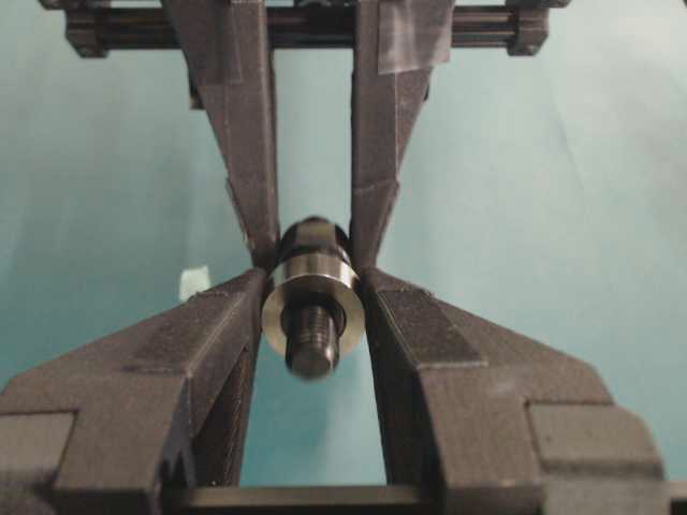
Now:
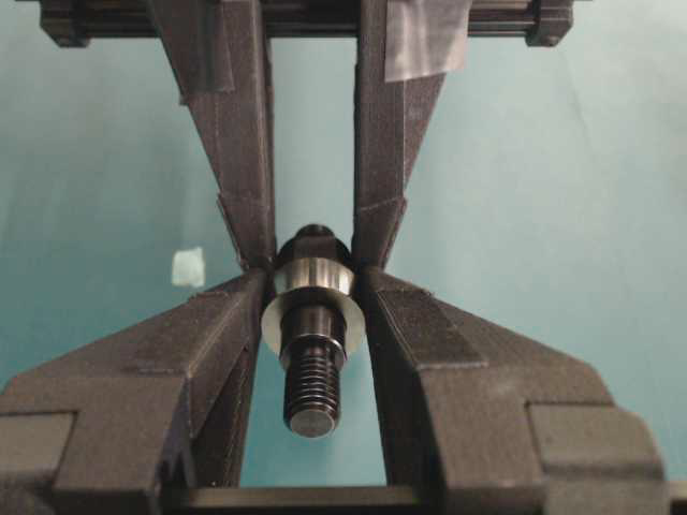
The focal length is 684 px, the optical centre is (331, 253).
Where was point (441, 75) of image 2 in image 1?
[429, 68]
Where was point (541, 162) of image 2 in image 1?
[528, 181]
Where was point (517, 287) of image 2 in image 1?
[508, 294]
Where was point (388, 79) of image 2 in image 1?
[380, 72]
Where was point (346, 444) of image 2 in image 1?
[345, 438]
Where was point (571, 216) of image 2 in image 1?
[558, 229]
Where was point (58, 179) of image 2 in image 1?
[71, 193]
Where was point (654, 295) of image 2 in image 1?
[639, 303]
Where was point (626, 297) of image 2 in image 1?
[612, 304]
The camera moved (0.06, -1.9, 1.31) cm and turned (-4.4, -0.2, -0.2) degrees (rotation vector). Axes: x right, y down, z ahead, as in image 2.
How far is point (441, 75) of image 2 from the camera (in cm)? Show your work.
In image 1: (429, 68)
Lens distortion: small
Without the rotation = (429, 68) rotated by (4.4, 0.2, 0.2) degrees = (435, 11)
Parallax in y = 11 − 75 = -64 px
Pixels from centre = 11 − 253 = -242 px
Depth = (focal length × move down − pixels from centre × move ahead) ÷ parallax = (684 × (-1.9) − (-242) × 1.31) ÷ (-64) = (-1299.6 − (-317.02)) ÷ (-64) = -982.58 ÷ (-64) = 15.4 cm
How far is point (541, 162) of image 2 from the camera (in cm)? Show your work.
In image 1: (528, 181)
Lens distortion: small
Without the rotation = (528, 181) rotated by (4.4, 0.2, 0.2) degrees = (533, 128)
Parallax in y = 128 − 162 = -34 px
Pixels from centre = 128 − 253 = -125 px
Depth = (focal length × move down − pixels from centre × move ahead) ÷ parallax = (684 × (-1.9) − (-125) × 1.31) ÷ (-34) = (-1299.6 − (-163.75)) ÷ (-34) = -1135.85 ÷ (-34) = 33.4 cm
